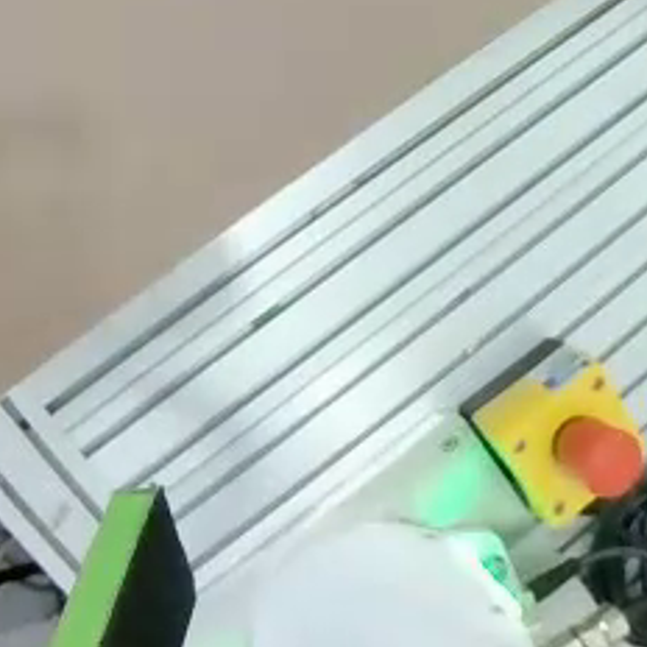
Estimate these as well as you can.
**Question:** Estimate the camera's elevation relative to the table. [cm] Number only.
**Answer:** 39.1

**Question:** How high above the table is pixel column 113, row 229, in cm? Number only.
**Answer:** 0.0

